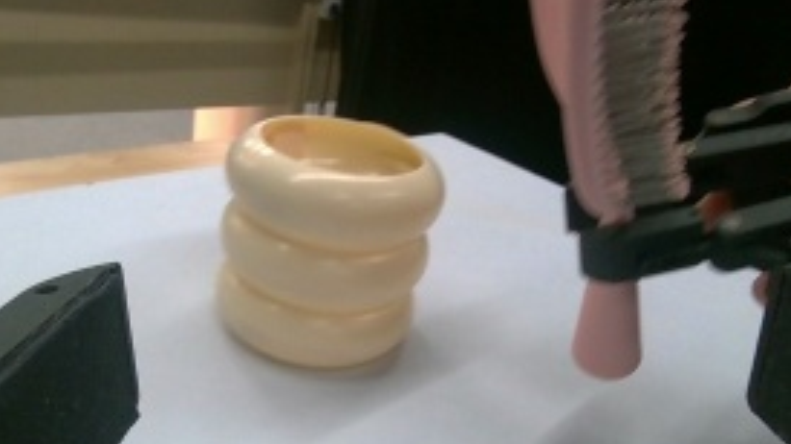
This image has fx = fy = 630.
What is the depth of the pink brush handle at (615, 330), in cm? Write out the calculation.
Actual size ≈ 2.5 cm
Edges: (575, 330), (639, 330)
Apparent size = 639 − 575 = 64 px
Distance = focal length × actual size / apparent size = 630 × 2.5 / 64 = 24.6 cm
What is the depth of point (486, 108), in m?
1.221
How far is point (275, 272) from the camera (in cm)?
28.0
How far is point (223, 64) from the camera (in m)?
1.691
